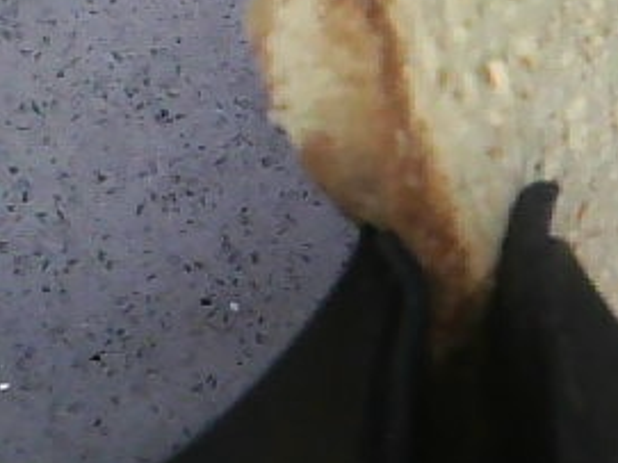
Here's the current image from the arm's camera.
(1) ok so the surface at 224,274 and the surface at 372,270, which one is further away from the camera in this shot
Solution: the surface at 224,274
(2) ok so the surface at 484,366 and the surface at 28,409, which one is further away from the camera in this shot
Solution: the surface at 28,409
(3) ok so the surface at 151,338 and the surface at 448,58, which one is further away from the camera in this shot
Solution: the surface at 151,338
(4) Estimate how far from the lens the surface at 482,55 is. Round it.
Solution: 11 cm
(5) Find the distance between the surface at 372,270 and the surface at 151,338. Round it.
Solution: 19 cm
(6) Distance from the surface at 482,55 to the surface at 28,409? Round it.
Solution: 21 cm
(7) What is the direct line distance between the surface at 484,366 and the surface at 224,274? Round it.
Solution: 19 cm
